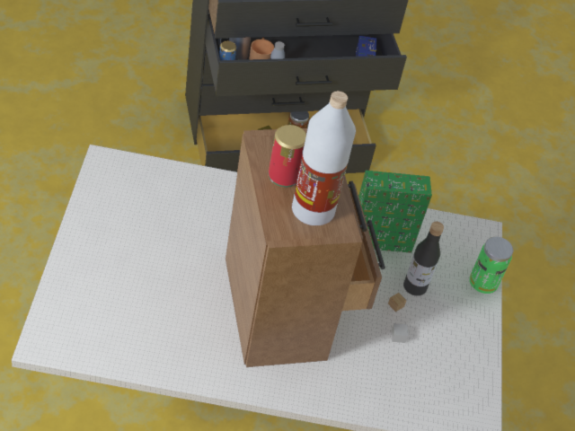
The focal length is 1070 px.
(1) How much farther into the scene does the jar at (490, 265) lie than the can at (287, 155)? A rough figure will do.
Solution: 44 cm
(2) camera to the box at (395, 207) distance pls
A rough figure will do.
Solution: 255 cm
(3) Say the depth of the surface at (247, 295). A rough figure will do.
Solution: 232 cm
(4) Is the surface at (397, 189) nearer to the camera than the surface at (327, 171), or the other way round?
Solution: The surface at (327, 171)
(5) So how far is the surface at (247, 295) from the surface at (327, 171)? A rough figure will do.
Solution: 43 cm
